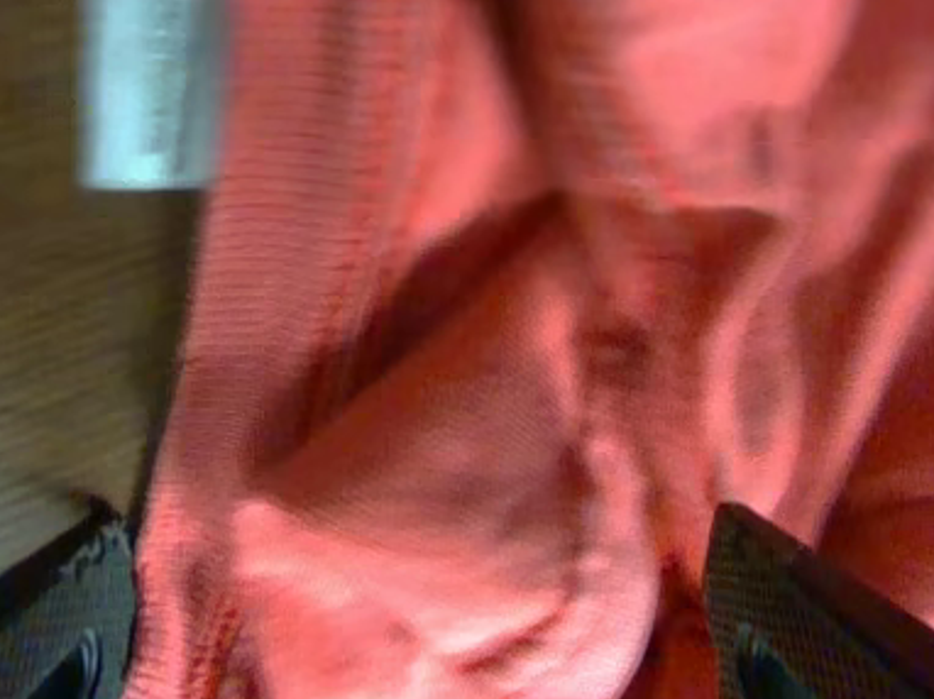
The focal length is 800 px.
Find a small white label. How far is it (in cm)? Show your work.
Position in the image: (140, 8)
Edges: (81, 10), (215, 4)
Size in the image = √((215 − 81)² + (10 − 4)²) = 134 px
Actual size ≈ 1.2 cm
Distance = focal length × actual size / size in the image = 800 × 1.2 / 134 = 7.2 cm
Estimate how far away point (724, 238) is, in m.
0.11
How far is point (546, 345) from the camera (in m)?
0.11
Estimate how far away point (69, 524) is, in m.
0.09
